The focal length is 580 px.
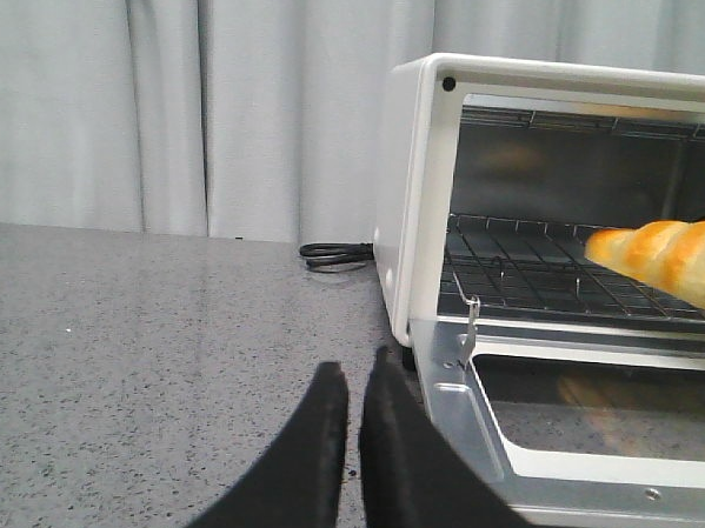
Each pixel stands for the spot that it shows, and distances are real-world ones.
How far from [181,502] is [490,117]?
293 millimetres

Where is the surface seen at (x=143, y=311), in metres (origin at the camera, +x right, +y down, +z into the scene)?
(-0.163, 0.036, 0.459)

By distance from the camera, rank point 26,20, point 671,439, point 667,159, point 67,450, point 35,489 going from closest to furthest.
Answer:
point 35,489 < point 67,450 < point 671,439 < point 667,159 < point 26,20

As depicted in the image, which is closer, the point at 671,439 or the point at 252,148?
the point at 671,439

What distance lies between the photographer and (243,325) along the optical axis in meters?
0.448

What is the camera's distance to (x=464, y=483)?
74 mm

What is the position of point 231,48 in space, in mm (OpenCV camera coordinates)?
(-131, -232, 621)

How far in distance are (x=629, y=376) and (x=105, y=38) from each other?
593 mm

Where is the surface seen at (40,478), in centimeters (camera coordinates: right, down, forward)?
(-14.1, 9.7, 27.1)

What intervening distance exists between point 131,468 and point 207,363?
0.108 meters

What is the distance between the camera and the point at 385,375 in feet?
0.346

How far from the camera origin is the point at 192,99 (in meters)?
0.635

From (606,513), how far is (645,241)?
7.25 inches

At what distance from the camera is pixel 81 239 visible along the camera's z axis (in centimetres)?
63.0

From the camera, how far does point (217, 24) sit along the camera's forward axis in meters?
0.614

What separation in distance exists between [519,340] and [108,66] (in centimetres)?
52.1

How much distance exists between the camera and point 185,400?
13.43 inches

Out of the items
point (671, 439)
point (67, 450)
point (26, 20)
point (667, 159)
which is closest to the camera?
point (67, 450)

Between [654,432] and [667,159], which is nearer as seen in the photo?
[654,432]

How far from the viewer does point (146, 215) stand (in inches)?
26.93

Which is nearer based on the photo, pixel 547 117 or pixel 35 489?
pixel 35 489

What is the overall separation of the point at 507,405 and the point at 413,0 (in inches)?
17.41

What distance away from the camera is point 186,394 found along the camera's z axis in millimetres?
347
